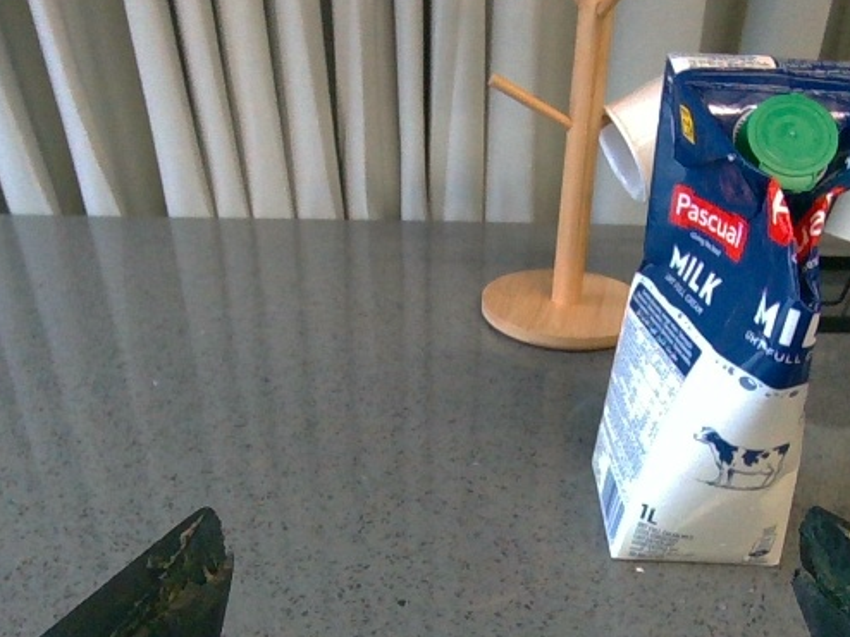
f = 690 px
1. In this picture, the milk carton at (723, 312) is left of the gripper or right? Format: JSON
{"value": "right"}
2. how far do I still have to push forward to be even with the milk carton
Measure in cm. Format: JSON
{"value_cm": 14.4}
